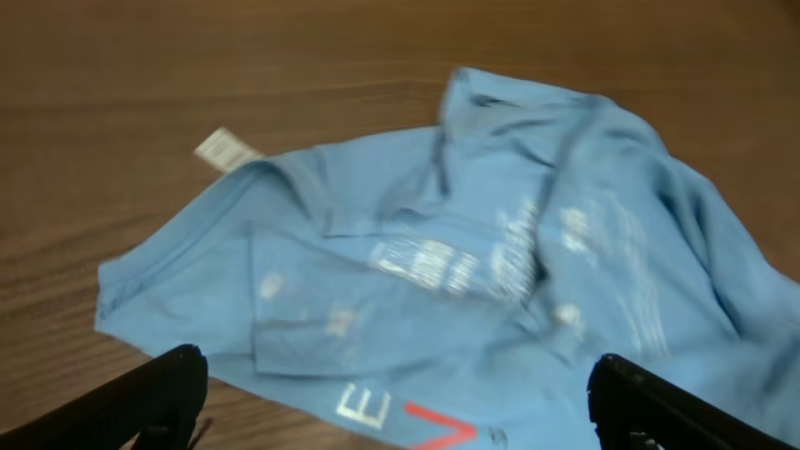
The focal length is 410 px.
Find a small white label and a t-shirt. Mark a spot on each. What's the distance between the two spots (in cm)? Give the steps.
Small white label: pixel (223, 150), depth: about 31.8 cm
T-shirt: pixel (404, 276), depth: about 32.4 cm
Gap across the image: about 17.4 cm
Depth gap = 32.4 - 31.8 = 0.6 cm
Straight-line distance = sqrt(gap across the image^2 + depth gap^2) = sqrt(17.4^2 + 0.6^2) = 17.4 cm
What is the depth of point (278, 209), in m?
0.32
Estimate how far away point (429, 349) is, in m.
0.30
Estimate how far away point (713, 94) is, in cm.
50.9
